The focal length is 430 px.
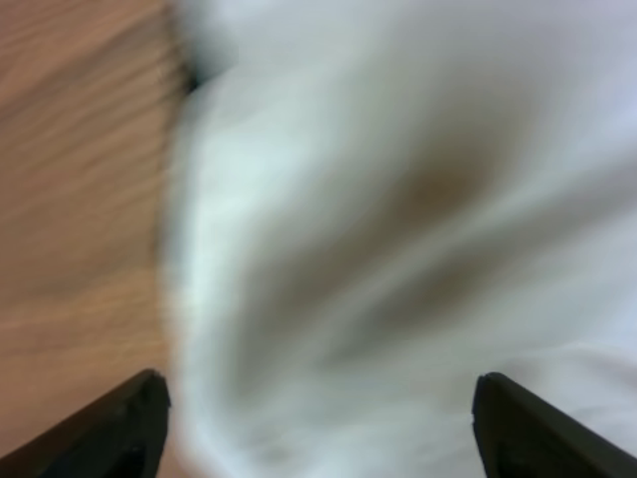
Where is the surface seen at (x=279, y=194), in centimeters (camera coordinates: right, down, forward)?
(-1.9, -2.2, 21.4)

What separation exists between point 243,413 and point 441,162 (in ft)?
0.57

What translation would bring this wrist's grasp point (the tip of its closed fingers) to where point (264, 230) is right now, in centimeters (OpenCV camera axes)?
(-2.7, -3.9, 12.4)

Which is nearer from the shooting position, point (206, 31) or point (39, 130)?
point (206, 31)

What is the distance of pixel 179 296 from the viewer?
9.19 inches

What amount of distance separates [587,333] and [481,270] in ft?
0.19

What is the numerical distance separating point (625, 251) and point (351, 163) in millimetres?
129

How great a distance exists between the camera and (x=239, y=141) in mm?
210

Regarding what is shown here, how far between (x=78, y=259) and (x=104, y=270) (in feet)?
0.05

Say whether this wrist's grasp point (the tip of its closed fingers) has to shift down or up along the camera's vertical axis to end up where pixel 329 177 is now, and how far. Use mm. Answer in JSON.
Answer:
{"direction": "up", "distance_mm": 64}

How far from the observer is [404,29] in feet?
0.61

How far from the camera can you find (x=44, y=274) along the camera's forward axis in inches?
9.44

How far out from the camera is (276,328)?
23.0cm

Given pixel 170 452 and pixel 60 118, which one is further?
pixel 170 452

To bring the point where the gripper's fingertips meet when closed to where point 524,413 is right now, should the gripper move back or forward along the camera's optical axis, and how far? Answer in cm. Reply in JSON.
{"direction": "back", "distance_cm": 2.2}

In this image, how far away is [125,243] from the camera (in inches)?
9.05

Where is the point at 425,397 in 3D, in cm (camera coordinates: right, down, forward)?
(5.7, 8.5, 23.0)

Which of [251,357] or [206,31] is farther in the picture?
[251,357]

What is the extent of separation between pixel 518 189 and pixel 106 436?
0.18 metres

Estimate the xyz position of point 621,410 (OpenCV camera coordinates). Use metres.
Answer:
(0.149, 0.084, 0.209)

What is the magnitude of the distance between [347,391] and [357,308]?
0.160 feet

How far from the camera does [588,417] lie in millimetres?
214

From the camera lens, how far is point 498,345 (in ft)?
0.71

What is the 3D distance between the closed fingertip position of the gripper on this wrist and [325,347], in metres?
0.14

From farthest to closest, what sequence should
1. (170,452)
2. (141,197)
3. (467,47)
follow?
(170,452) → (141,197) → (467,47)

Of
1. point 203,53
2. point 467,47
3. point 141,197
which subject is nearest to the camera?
point 467,47

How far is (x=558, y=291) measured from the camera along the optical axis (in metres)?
0.20
